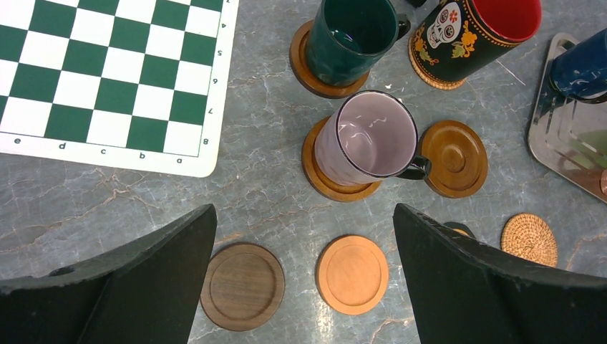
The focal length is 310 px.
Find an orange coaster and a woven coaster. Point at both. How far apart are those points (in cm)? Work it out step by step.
Orange coaster: at (353, 272), depth ≈ 36.3 cm
Woven coaster: at (527, 236), depth ≈ 44.2 cm
Difference across the image ≈ 26.5 cm
Depth difference = 44.2 − 36.3 = 7.9 cm
Straight-line distance = √(difference across the image² + depth difference²) = √(26.5² + 7.9²) = 27.7 cm
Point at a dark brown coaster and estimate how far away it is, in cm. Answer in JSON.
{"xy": [333, 92], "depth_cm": 39.2}
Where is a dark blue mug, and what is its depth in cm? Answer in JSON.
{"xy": [578, 72], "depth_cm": 48.0}
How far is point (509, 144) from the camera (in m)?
0.47
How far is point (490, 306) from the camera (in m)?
0.07
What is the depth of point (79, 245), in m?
0.30
